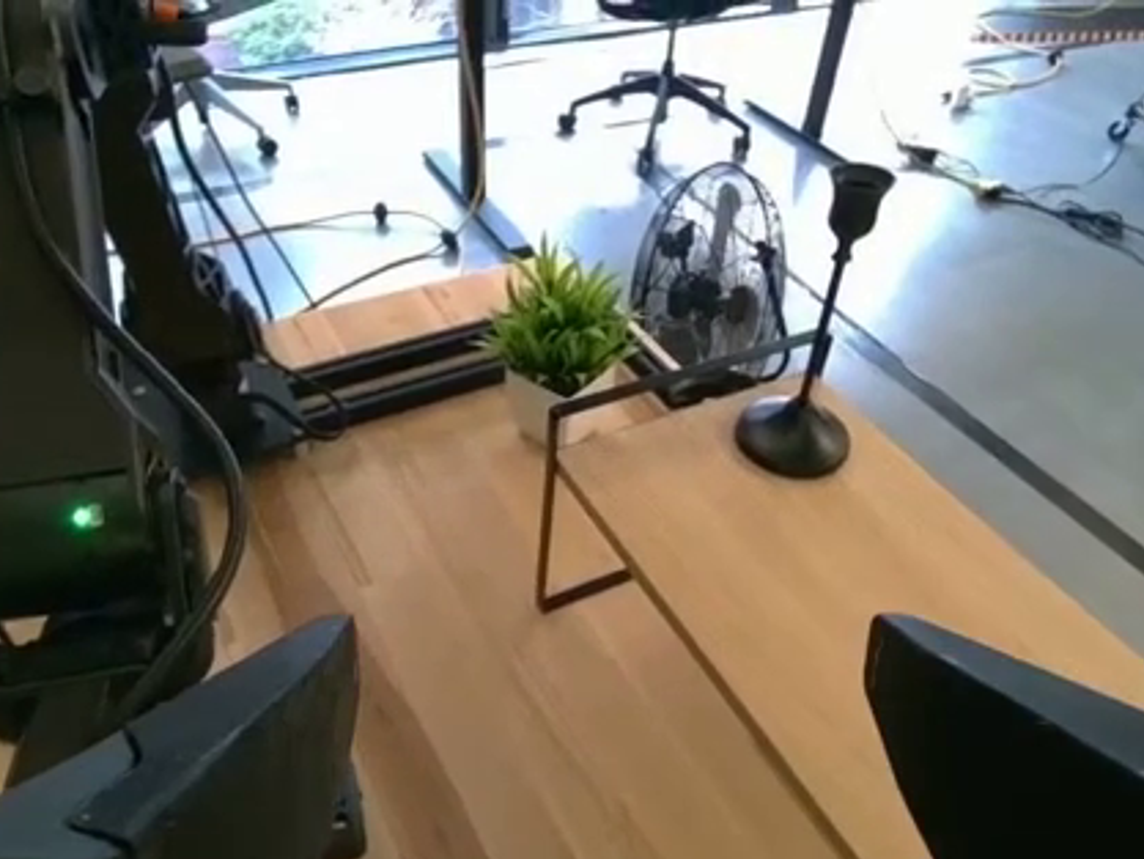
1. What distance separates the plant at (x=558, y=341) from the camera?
It's roughly 668 mm from the lens.
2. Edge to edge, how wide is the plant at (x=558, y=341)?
Somewhere near 103 mm.
